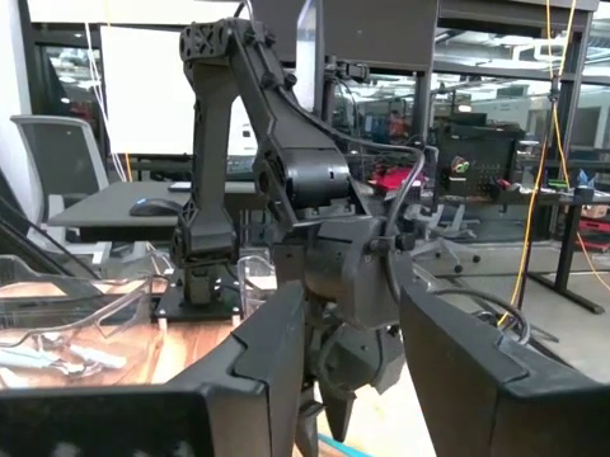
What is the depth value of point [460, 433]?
Roughly 0.2 feet
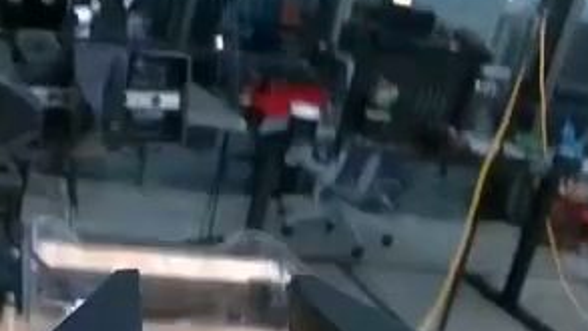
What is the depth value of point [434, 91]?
Roughly 8.1 feet
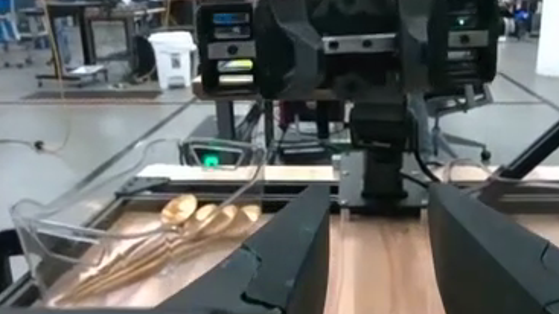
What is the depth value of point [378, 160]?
Roughly 2.2 feet
